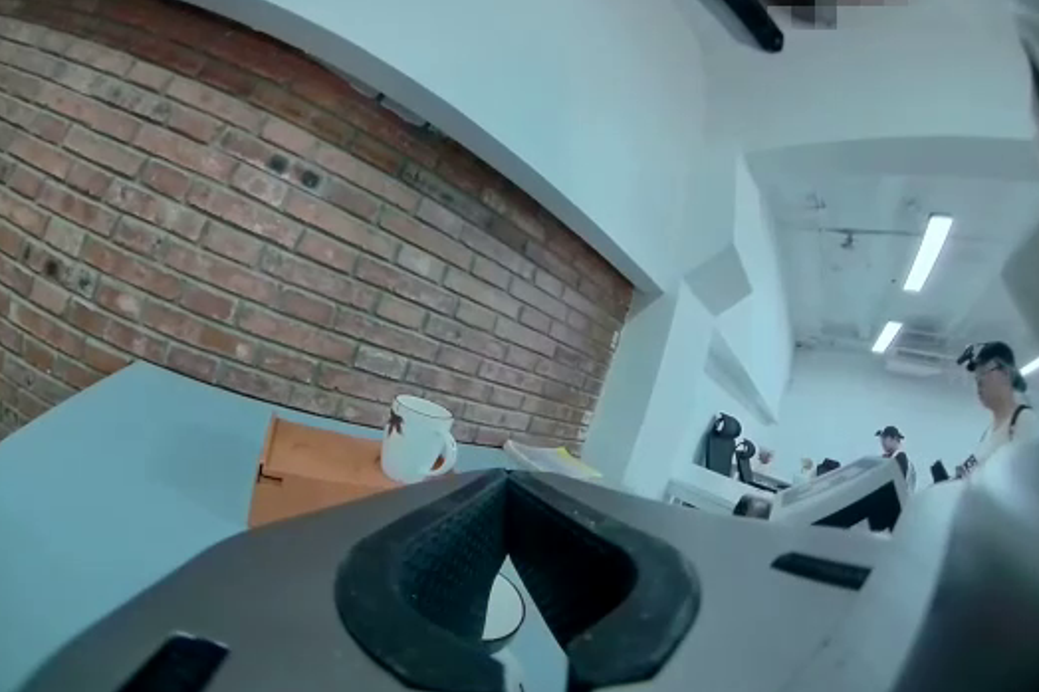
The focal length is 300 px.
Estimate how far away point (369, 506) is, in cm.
7.8
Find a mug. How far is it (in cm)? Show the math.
Position in the image: (417, 437)
Endpoints: (383, 439), (455, 439)
Apparent span = 455 - 383 = 72 px
Actual span ≈ 8.2 cm
Distance from the camera = focal length * actual span / apparent span = 300 * 8.2 / 72 = 34.2 cm
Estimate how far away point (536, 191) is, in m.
0.690
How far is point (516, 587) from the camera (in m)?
0.276
